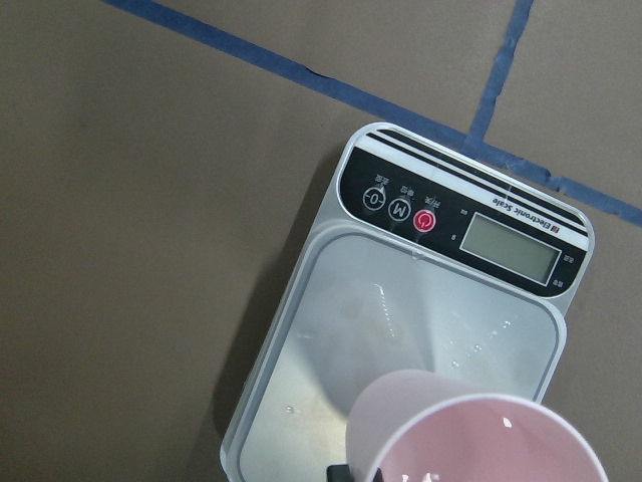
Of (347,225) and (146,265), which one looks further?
(146,265)

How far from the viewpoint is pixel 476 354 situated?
0.239m

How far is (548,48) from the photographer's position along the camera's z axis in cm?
25.9

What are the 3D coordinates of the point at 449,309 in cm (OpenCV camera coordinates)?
(6.5, 3.3, 23.5)

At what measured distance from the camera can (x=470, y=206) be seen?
24.4cm

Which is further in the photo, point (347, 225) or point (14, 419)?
point (14, 419)

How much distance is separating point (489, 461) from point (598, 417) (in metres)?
0.118

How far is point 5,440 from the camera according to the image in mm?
250

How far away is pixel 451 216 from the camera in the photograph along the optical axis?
0.244 metres

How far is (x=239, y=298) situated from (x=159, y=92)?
116mm

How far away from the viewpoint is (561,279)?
252 mm

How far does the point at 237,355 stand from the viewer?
0.259 m

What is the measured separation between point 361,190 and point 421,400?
0.345 feet

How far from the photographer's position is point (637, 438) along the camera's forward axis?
0.942 ft

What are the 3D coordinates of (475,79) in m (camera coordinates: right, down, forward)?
(0.085, -0.091, 0.258)

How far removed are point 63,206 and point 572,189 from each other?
11.04 inches

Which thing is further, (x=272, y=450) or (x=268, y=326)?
(x=268, y=326)
